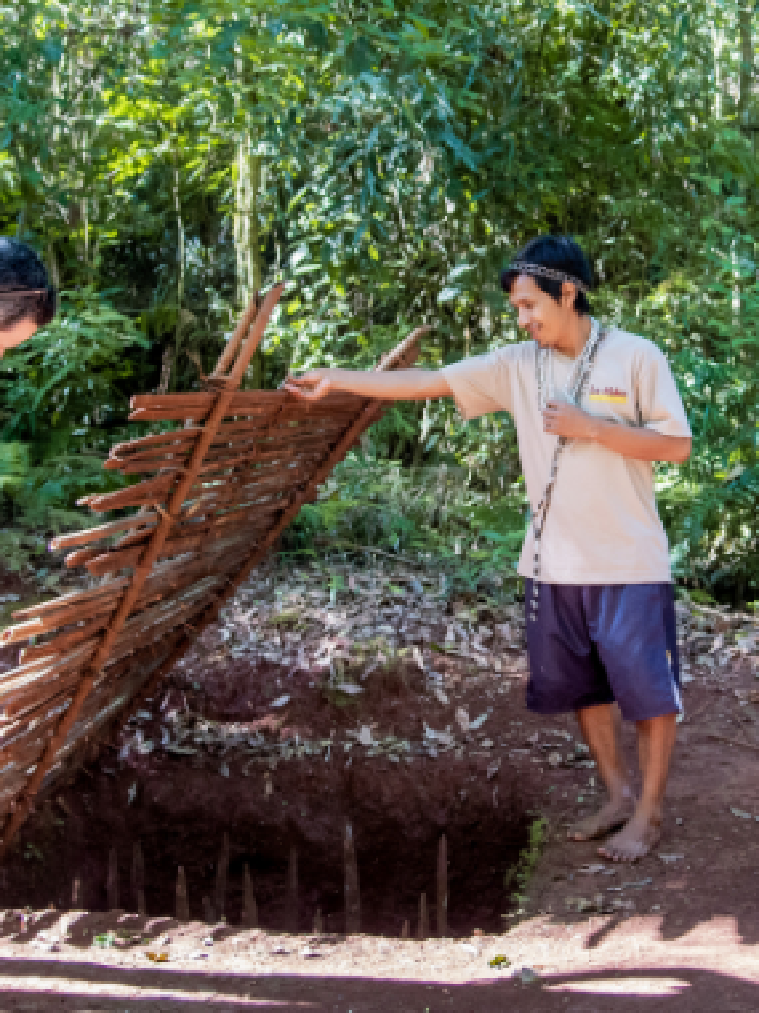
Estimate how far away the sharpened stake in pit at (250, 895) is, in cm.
467.8
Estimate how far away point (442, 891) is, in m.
4.625
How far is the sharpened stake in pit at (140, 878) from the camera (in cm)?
478.9
